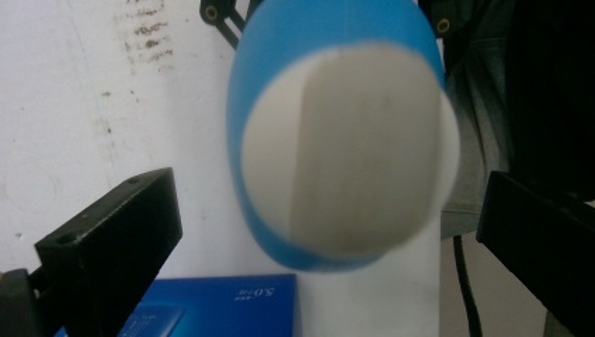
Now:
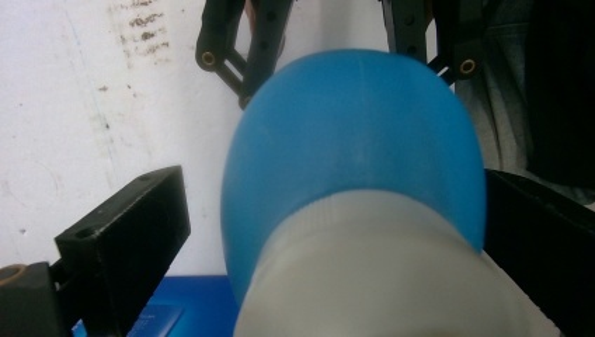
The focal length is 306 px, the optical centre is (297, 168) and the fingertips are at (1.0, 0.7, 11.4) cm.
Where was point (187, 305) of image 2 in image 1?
[188, 305]
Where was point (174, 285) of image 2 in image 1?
[174, 287]
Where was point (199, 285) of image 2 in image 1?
[199, 287]
